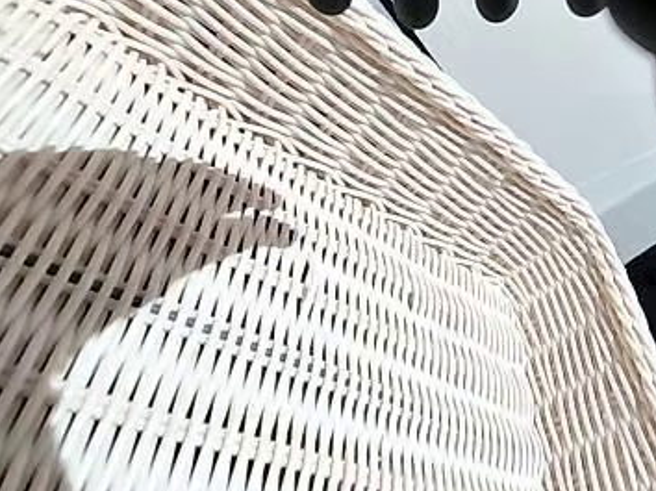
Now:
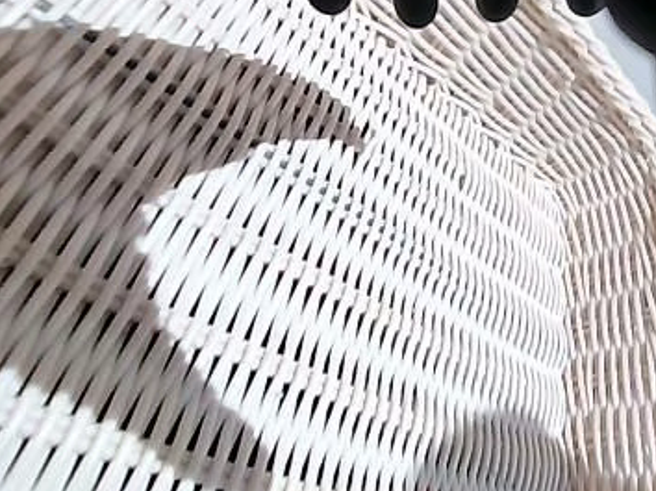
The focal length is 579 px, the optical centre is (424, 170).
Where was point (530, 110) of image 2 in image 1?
[466, 212]
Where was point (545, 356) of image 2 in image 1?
[522, 467]
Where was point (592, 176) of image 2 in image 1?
[536, 264]
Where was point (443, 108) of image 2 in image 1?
[382, 227]
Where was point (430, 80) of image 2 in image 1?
[365, 202]
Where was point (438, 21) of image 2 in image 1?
[364, 148]
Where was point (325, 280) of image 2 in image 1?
[284, 448]
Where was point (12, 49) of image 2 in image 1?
out of view
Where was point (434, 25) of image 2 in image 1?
[361, 151]
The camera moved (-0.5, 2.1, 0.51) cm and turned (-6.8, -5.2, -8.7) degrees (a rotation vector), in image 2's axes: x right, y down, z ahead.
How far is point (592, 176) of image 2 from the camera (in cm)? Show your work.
In image 1: (536, 264)
Lens distortion: small
Without the rotation = (536, 264) rotated by (6.8, 5.2, 8.7) degrees = (579, 216)
Parallax in y = 216 - 176 = 40 px
Pixels from centre = 216 - 170 = 46 px
Depth = (focal length * move down - pixels from centre * move ahead) / parallax = (579 * 2.1 - 46 * 0.51) / 40 = (1215.9 - 23.46) / 40 = 1192.44 / 40 = 29.8 cm
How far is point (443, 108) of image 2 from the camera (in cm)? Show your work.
In image 1: (382, 227)
Lens distortion: small
Without the rotation = (382, 227) rotated by (6.8, 5.2, 8.7) degrees = (432, 155)
Parallax in y = 155 - 108 = 47 px
Pixels from centre = 155 - 170 = -15 px
Depth = (focal length * move down - pixels from centre * move ahead) / parallax = (579 * 2.1 - (-15) * 0.51) / 47 = (1215.9 - (-7.65)) / 47 = 1223.55 / 47 = 26.0 cm
